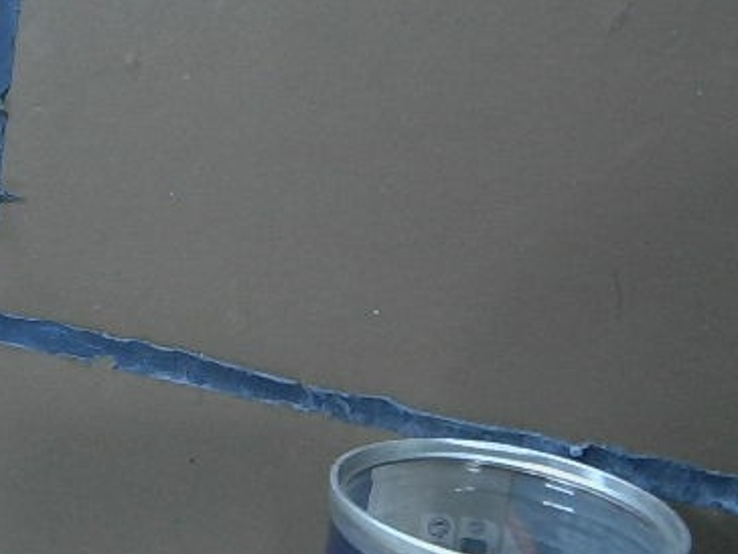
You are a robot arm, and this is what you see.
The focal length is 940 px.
Question: Tell me how far into the scene the surface at (629, 479) sits, measured from the camera. (in centimeters) Return JSON.
Answer: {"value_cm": 23.5}

Question: Find the distance between the surface at (400, 31) and the surface at (335, 283). (in centimeters) Return JSON.
Answer: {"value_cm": 6.6}

Question: How far away does the surface at (335, 283) sit from the point where this was shot? (in centimeters) Return JSON.
Answer: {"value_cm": 24.6}

Question: Tell me the distance from the camera to the surface at (400, 31). (in centimeters) Return JSON.
Answer: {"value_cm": 23.7}

Question: depth from camera for the surface at (238, 203)
(in centimeters) Return JSON.
Answer: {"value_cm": 24.9}

Question: the surface at (637, 439) further than 30 centimeters from cam
Return JSON.
Answer: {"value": false}

Question: What distance is the surface at (329, 90) from the camera at? (in centimeters) Return JSON.
Answer: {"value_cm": 24.2}

